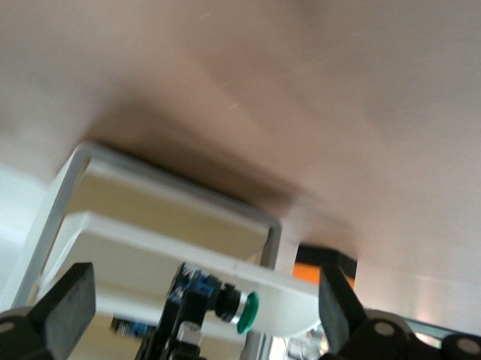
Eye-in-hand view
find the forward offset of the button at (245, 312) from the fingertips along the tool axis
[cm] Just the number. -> 14.3
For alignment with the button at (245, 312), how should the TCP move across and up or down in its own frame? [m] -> 0.023 to the right, 0.092 down
